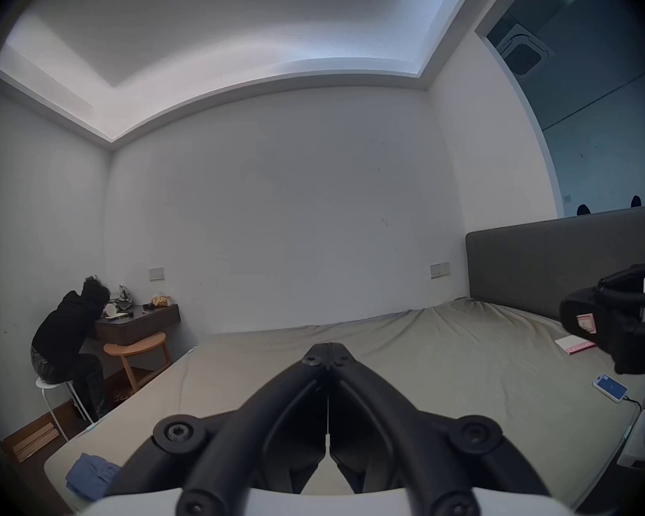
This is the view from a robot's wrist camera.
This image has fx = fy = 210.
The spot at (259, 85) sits 126.4 cm from the camera.
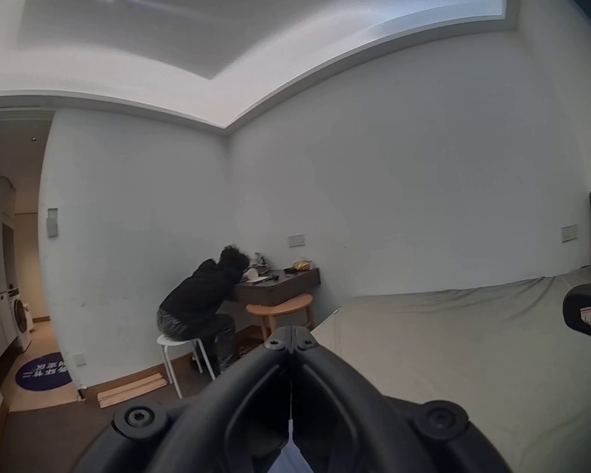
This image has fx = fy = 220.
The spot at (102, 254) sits 121.2 cm from the camera.
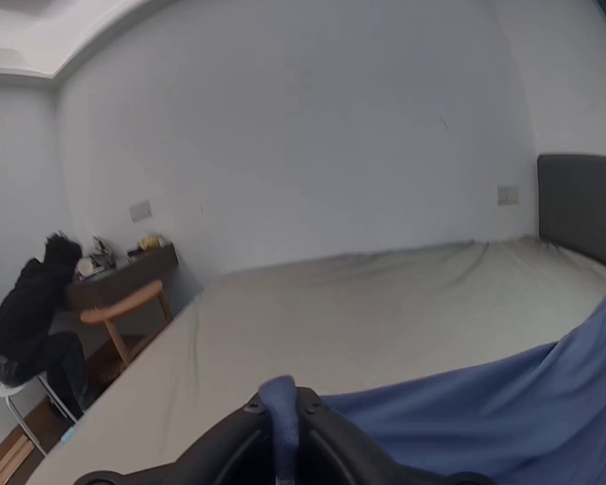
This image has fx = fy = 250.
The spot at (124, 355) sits 79.4 cm from the camera.
